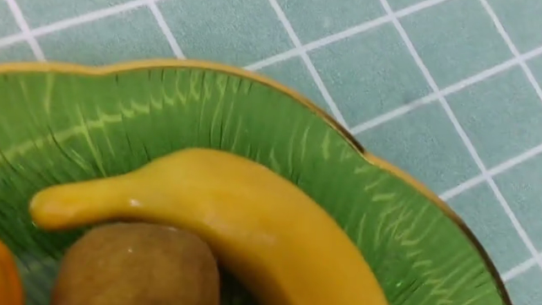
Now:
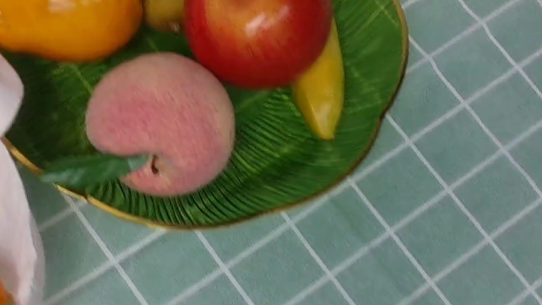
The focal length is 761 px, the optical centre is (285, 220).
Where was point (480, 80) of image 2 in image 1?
out of view
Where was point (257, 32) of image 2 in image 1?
out of view
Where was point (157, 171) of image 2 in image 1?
out of view
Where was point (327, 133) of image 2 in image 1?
out of view
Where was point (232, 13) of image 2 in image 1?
out of view
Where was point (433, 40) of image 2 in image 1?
out of view
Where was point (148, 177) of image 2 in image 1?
out of view
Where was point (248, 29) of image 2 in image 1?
out of view
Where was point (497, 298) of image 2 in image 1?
out of view
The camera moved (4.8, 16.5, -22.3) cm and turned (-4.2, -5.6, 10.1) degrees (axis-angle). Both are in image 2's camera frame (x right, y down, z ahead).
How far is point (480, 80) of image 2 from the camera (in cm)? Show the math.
Same point in image 1: out of view, so can't triangulate
Depth by eye ≈ 49.7 cm
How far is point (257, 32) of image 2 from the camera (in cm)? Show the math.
Same point in image 1: out of view, so can't triangulate
Depth by eye ≈ 38.6 cm
